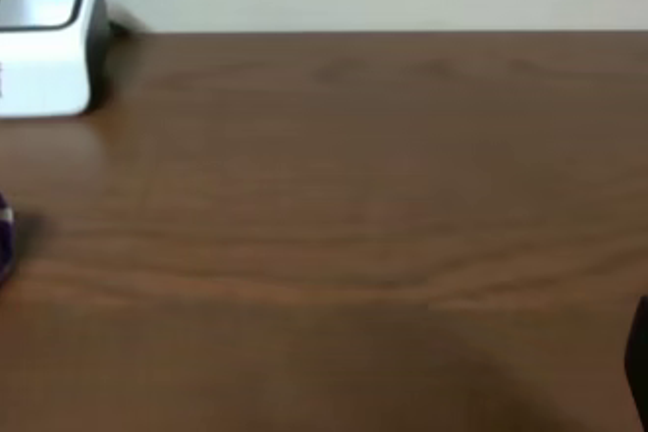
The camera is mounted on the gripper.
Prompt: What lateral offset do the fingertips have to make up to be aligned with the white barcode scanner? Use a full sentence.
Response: The side-to-side move that centers the gripper on the white barcode scanner is 18.8 cm left.

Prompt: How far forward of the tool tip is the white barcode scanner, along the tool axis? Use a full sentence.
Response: Along where the gripper points, the separation between its tips and the white barcode scanner is 36.7 cm.

